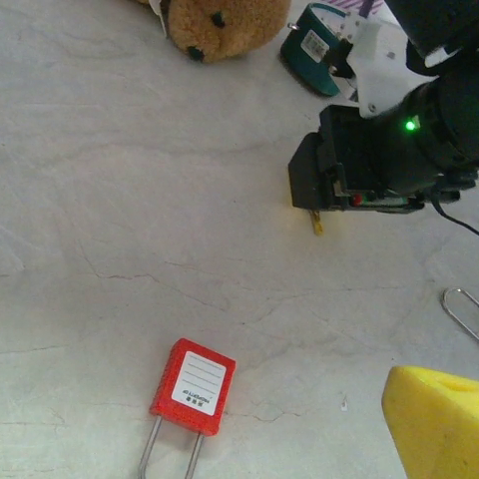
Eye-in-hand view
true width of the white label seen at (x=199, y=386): 2.6 centimetres
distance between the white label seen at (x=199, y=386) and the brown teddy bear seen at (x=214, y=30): 31.8 centimetres
